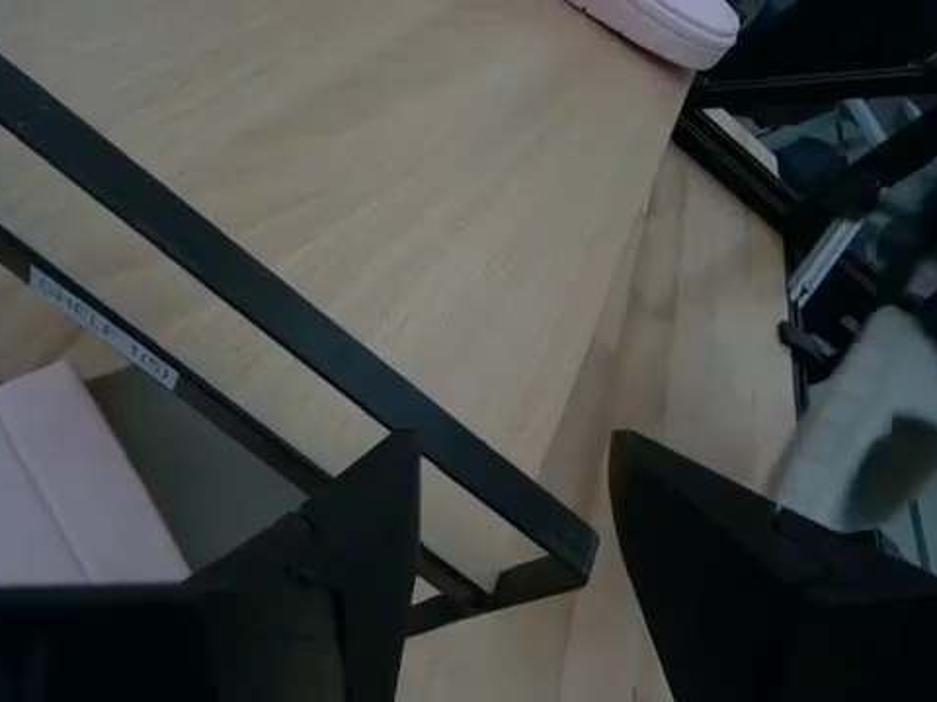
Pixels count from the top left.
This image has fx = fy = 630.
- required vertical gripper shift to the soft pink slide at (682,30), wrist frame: 10.6 cm up
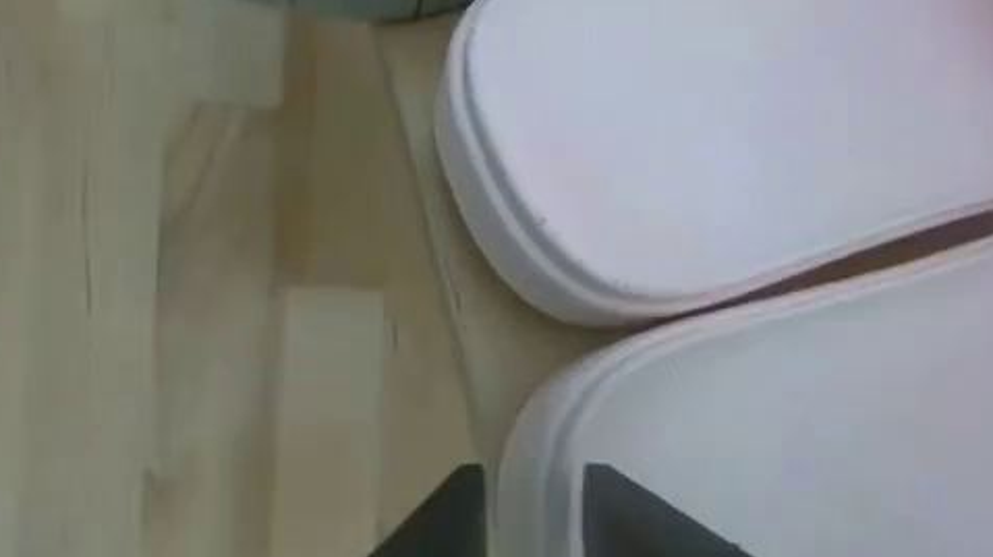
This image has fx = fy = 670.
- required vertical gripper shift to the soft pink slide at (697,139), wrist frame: 5.2 cm up
